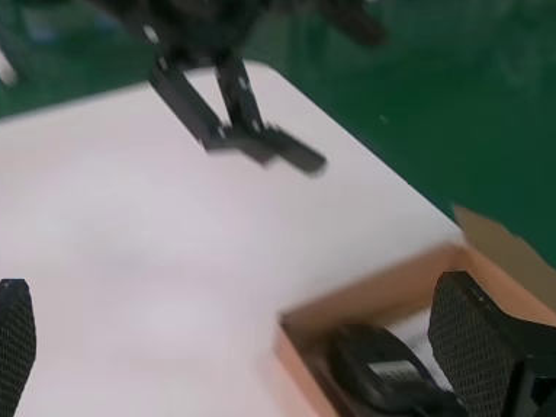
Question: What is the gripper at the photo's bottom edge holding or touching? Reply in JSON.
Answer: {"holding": null, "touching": "unclear"}

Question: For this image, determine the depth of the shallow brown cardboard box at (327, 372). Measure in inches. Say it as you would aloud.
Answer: Nineteen inches.

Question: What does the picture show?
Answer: A blurry view from a gripper over a white table, with an open cardboard box containing a black object at the lower right and another black gripper at the top.

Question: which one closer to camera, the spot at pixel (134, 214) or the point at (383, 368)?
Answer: The point at (383, 368).

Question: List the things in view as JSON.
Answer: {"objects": ["white table", "open cardboard box", "black object in the box", "black robot gripper", "textured black gripper fingers", "green floor"]}

